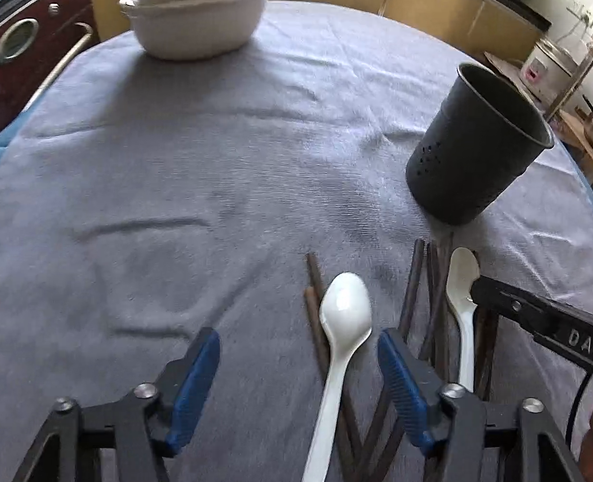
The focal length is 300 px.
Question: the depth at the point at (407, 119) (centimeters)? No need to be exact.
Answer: Roughly 26 centimeters.

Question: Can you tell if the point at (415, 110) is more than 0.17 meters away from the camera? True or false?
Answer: True

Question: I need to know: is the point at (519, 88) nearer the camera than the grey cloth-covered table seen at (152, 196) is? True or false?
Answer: False

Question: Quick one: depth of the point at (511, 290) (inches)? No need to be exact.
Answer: It's about 5 inches away.

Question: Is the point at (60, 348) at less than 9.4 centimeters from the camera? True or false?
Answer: False

